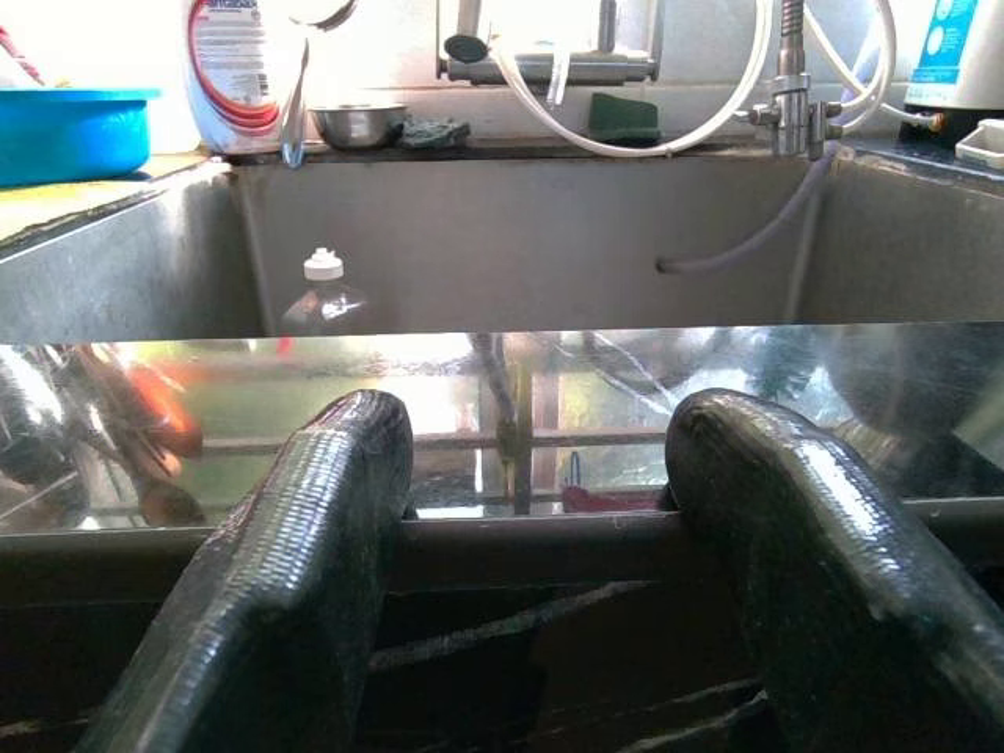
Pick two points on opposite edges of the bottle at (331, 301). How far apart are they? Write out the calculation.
True span ≈ 4.6 cm
Edge pixels: (306, 291), (360, 313)
Span in the image = √((360 − 306)² + (313 − 291)²) = 58 px
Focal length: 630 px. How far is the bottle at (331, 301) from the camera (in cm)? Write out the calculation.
Depth = focal length × true span ÷ span in the image = 630 × 4.6 ÷ 58 = 50.0 cm
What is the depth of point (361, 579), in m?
0.07
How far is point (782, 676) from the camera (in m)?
0.07
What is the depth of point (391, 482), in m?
0.09
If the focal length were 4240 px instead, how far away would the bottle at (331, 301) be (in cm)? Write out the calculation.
Depth = focal length × true span ÷ span in the image = 4240 × 4.6 ÷ 58 = 336.3 cm
